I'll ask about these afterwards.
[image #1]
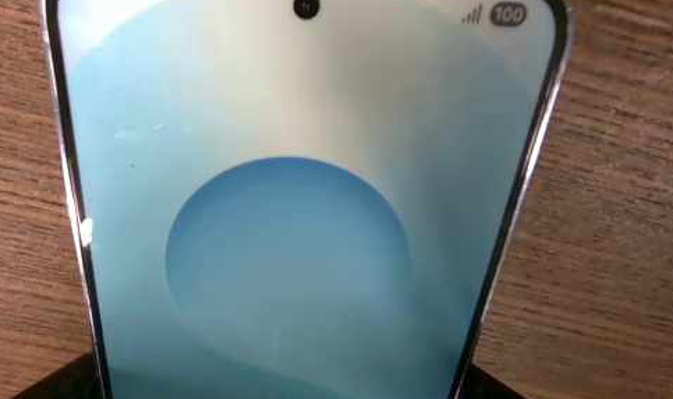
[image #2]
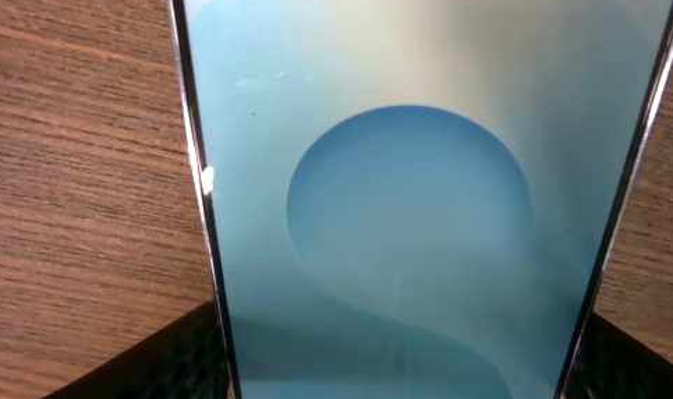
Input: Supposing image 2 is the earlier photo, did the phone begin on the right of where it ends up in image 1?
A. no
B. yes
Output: B
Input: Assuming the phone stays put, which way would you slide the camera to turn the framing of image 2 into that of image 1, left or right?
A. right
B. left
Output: A
